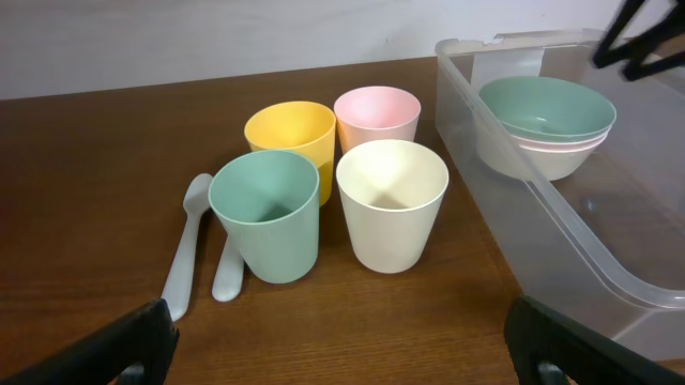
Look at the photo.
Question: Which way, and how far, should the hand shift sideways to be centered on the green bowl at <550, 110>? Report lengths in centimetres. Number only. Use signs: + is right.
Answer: +22.5

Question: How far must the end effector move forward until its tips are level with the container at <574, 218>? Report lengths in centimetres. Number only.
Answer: 9.1

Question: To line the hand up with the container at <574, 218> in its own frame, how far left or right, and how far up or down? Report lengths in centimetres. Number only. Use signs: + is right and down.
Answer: [+12.5, +2.2]

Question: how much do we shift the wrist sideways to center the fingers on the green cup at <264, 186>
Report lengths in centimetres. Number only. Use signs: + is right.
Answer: -6.3

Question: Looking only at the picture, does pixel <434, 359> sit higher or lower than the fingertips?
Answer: lower

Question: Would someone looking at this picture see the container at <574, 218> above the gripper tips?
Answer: yes

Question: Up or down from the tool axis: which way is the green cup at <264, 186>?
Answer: down

